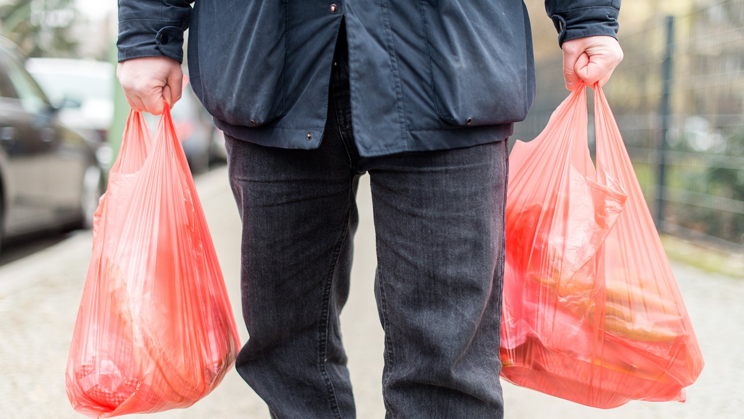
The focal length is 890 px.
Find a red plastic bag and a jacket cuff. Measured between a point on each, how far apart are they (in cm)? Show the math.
Red plastic bag: at (587, 272), depth ~ 134.0 cm
Jacket cuff: at (151, 39), depth ~ 134.4 cm
Gap in the image plane ~ 74.8 cm
Depth gap = 134.4 - 134.0 = 0.4 cm
Straight-line distance = sqrt(gap in the image plane**2 + depth gap**2) = sqrt(74.8**2 + 0.4**2) = 74.8 cm
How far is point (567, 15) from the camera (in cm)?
132.7
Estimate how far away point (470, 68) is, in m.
1.24
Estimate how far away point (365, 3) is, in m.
1.25
